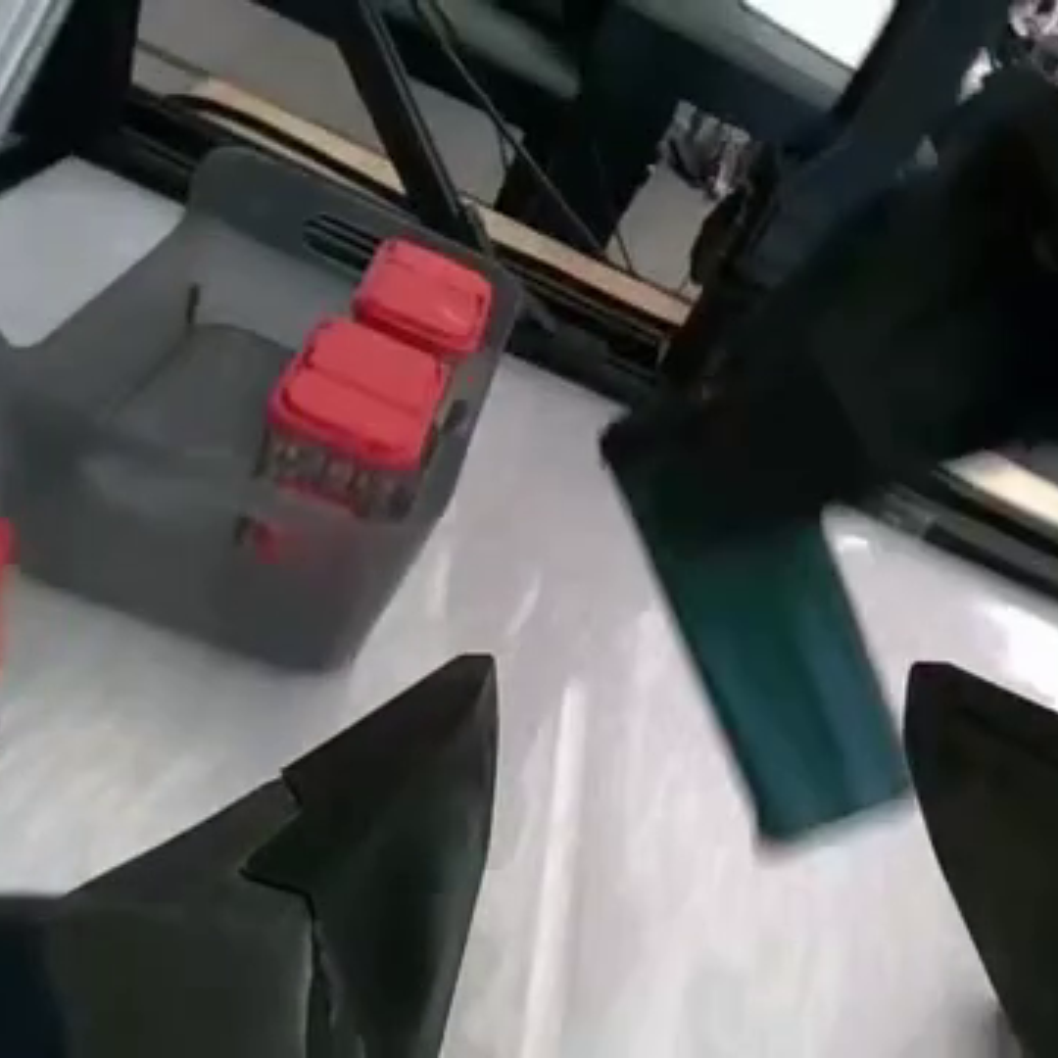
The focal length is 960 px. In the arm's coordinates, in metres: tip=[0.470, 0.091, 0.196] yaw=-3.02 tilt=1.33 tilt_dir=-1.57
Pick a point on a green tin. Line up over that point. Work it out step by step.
Green tin: pixel (786, 671)
Where the gripper would land: below the image
Error right in the image ~ 0.033 m
Error up in the image ~ 0.043 m
Image right, in the arm's axes = (cos(yaw), sin(yaw)) = (cos(-3.02), sin(-3.02)) = (-0.993, -0.121)
Image up, in the arm's axes = (-sin(yaw), cos(yaw)) = (0.121, -0.993)
Move = error right * image right + error up * image up = 0.033 * (-0.993, -0.121) + 0.043 * (0.121, -0.993) = (-0.028, -0.047) m
New position = tip + move = (0.470, 0.091) + (-0.028, -0.047) = (0.442, 0.044) m
Distance to move = sqrt((-0.028)**2 + (-0.047)**2) = 0.055 m
Lined up to begin with (within 0.02 m)? 0.055 >= 0.02, so no
